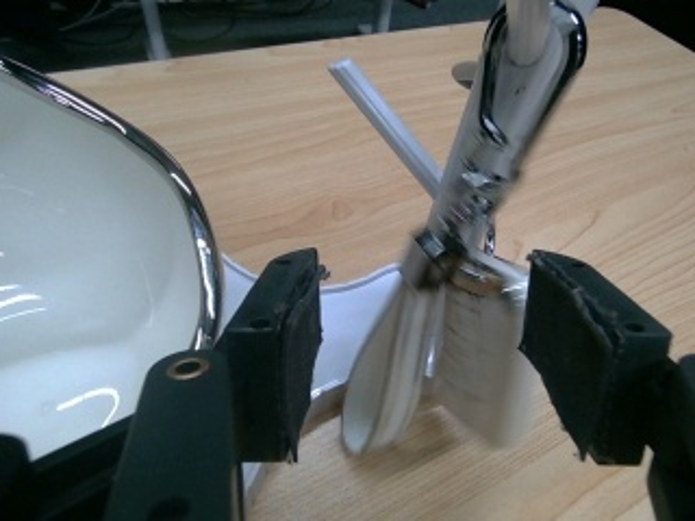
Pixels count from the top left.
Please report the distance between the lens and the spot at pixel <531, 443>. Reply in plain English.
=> The range from the camera to the spot at pixel <531, 443> is 183 mm.
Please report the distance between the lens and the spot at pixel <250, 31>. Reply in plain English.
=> The range from the camera to the spot at pixel <250, 31> is 1688 mm.
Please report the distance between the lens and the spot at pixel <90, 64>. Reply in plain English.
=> The range from the camera to the spot at pixel <90, 64> is 1475 mm.
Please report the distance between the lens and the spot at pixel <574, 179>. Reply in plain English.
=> The range from the camera to the spot at pixel <574, 179> is 293 mm.
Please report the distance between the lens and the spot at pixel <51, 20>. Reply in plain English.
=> The range from the camera to the spot at pixel <51, 20> is 1359 mm.
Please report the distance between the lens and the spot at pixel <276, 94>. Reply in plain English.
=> The range from the camera to the spot at pixel <276, 94> is 322 mm.
